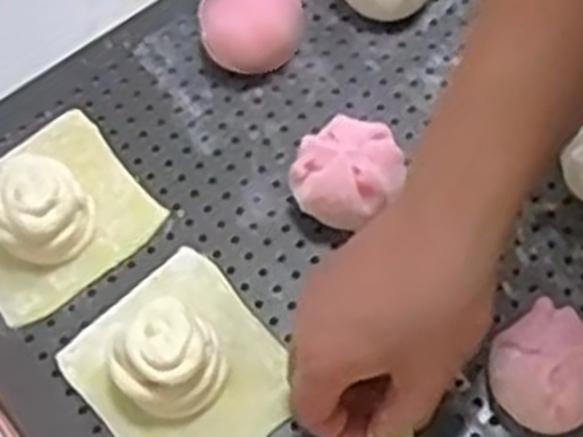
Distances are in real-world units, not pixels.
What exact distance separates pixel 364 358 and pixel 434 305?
0.04 metres

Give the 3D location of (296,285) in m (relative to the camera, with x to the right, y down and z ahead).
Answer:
(0.003, 0.037, 0.599)

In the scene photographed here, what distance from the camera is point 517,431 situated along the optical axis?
0.55 metres

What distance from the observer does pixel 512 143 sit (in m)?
0.44

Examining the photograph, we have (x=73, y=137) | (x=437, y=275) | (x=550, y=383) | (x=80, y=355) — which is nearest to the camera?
(x=437, y=275)

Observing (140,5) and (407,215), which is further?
(140,5)

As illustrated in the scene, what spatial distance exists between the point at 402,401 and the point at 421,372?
0.02m

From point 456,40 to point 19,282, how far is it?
0.29m

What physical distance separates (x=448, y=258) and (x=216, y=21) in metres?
0.26

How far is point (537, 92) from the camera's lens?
1.422ft

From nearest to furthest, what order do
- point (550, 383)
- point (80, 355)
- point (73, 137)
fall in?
point (550, 383)
point (80, 355)
point (73, 137)

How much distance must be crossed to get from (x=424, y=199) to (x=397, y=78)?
0.684 ft

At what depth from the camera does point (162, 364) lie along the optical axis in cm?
53.7

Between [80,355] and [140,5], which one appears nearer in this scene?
[80,355]

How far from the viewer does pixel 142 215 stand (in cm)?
62.6

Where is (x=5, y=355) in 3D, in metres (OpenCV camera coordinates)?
(-0.151, 0.072, 0.594)

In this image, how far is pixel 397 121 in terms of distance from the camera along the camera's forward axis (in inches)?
25.13

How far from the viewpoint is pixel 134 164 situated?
645mm

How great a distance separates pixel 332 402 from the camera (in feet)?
1.66

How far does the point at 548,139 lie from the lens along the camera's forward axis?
44.4 cm

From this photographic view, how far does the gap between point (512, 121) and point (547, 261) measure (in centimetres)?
16.8

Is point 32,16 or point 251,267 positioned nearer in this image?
point 251,267

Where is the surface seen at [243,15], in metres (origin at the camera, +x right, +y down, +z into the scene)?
(-0.028, -0.122, 0.646)
